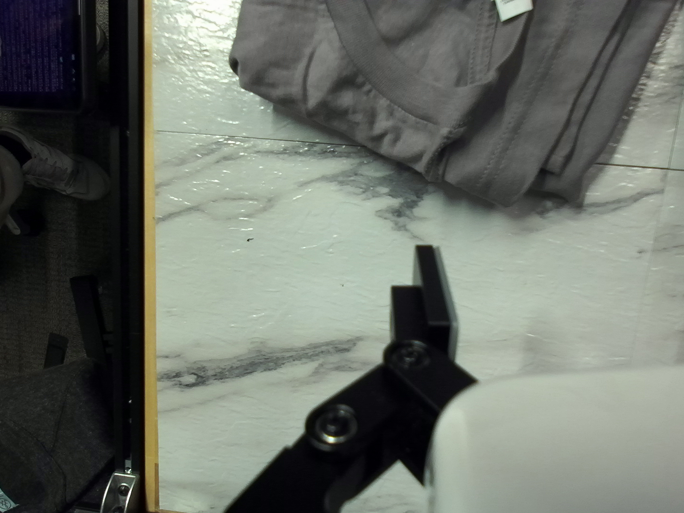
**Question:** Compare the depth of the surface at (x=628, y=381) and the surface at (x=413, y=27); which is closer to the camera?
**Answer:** the surface at (x=628, y=381)

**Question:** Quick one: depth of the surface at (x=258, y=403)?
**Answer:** 34.1 cm

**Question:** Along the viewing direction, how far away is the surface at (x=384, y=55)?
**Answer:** 25.9 cm

